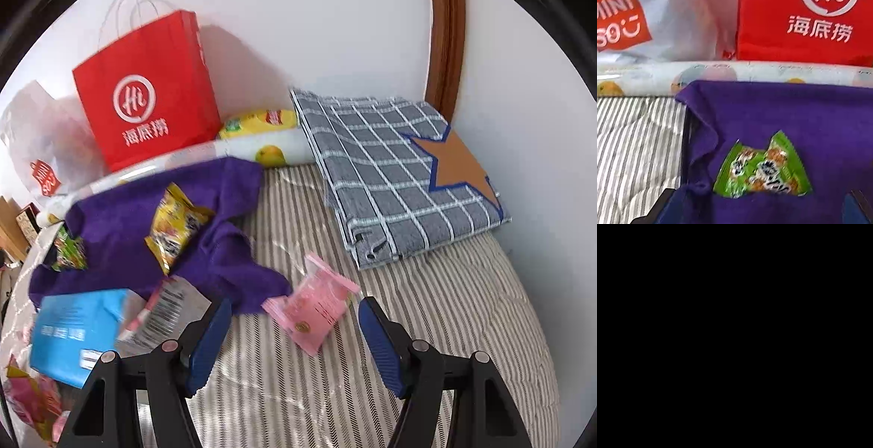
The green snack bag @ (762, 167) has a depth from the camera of 22 cm.
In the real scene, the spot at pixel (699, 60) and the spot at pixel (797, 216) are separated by 24 cm, point to point.
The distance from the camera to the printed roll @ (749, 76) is 32 cm.
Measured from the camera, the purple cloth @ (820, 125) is 32 cm away.
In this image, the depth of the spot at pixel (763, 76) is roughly 32 cm.
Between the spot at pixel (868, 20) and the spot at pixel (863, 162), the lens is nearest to the spot at pixel (863, 162).
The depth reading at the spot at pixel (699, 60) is 36 cm.
